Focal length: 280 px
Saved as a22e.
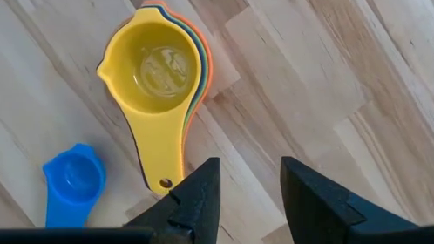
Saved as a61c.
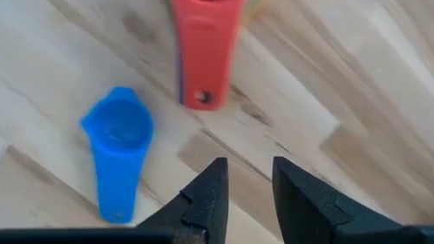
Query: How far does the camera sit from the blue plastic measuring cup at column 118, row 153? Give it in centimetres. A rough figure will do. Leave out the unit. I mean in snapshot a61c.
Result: 25
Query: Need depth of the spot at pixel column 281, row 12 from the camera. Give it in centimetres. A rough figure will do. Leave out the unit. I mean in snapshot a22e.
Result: 26
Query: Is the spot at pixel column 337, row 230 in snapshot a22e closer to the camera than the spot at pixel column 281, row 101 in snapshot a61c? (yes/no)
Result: yes
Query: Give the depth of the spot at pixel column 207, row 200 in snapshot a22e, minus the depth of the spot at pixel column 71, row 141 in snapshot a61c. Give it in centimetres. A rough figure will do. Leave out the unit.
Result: -19
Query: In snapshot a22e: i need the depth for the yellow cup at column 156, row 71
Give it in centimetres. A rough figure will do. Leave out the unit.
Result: 25
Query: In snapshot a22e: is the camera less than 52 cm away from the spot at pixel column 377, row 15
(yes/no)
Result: yes
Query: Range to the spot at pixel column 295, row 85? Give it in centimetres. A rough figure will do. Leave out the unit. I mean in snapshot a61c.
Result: 27
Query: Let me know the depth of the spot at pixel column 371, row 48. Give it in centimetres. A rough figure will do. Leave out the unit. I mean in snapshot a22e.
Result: 26
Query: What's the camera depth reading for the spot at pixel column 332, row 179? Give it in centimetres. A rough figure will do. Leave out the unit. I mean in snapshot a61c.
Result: 29
